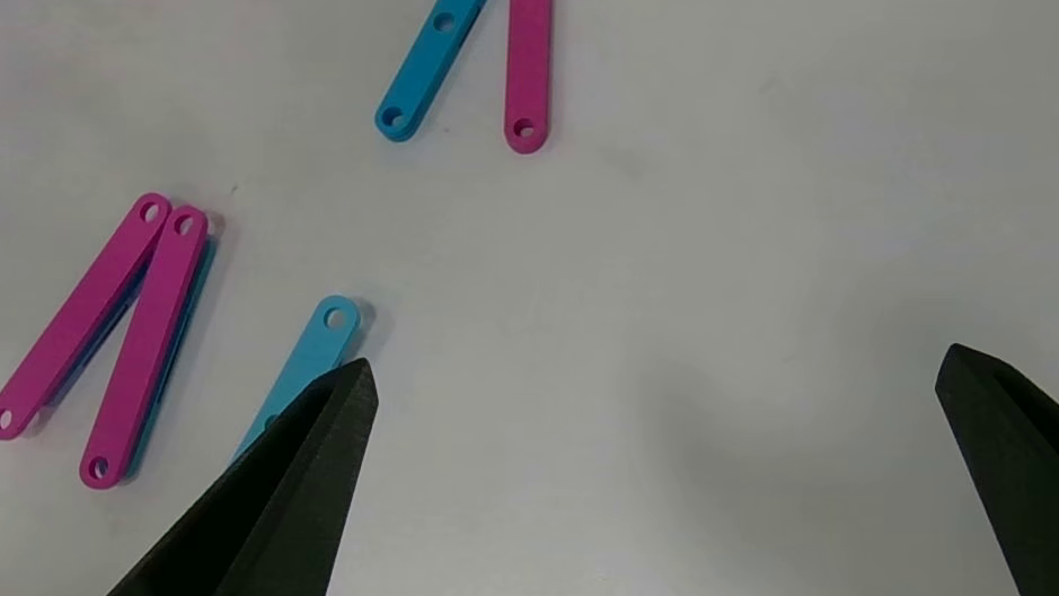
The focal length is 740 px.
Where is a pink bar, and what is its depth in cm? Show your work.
Location: (137, 375)
Endpoints: (97, 487), (194, 209)
Size in the image = √((194 - 97)² + (487 - 209)²) = 294 px
Actual size ≈ 12.7 cm
Distance = focal length × actual size / size in the image = 740 × 12.7 / 294 = 32.0 cm
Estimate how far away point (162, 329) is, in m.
0.316
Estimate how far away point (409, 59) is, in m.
0.327
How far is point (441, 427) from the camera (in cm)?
29.8
